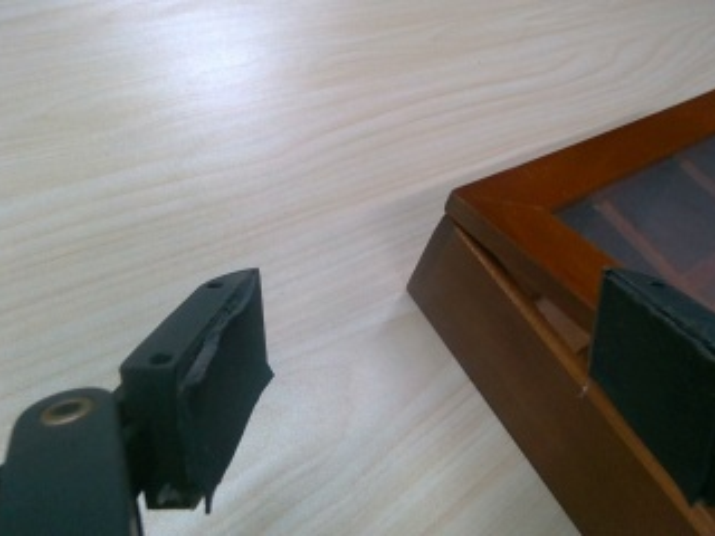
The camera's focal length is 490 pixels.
The spot at pixel (x=499, y=269) is how far from the camera? Answer in a sentence. Answer: The camera is separated from the spot at pixel (x=499, y=269) by 16.4cm.
How distant is the spot at pixel (x=65, y=269) from the spot at pixel (x=479, y=452)? Answer in a sentence. Answer: The spot at pixel (x=479, y=452) and the spot at pixel (x=65, y=269) are 17.0cm apart.
Need to know how much deeper the spot at pixel (x=65, y=269) is than the spot at pixel (x=557, y=374). Answer in a sentence. Answer: From the camera, the spot at pixel (x=65, y=269) is more distant than the spot at pixel (x=557, y=374) by 3.9cm.
checking depth order, the spot at pixel (x=532, y=264) or the spot at pixel (x=309, y=255) nearer the camera? Answer in a sentence. Answer: Checking the spot at pixel (x=532, y=264) against the spot at pixel (x=309, y=255), the one with less depth is the spot at pixel (x=532, y=264).
How far from the camera would you say the spot at pixel (x=479, y=452) is? Answer in a sentence. Answer: Looking through the camera, the spot at pixel (x=479, y=452) is about 17.8cm away.
how far away is the spot at pixel (x=499, y=269) from the spot at pixel (x=557, y=374)
Answer in a sentence. Answer: The real-world distance between the spot at pixel (x=557, y=374) and the spot at pixel (x=499, y=269) is approximately 3.9cm.
If you stretched a string from the spot at pixel (x=470, y=443) straight to the spot at pixel (x=532, y=264), how long would it be? Answer in a sentence. Answer: The 3D distance between the spot at pixel (x=470, y=443) and the spot at pixel (x=532, y=264) comes to 7.3cm.
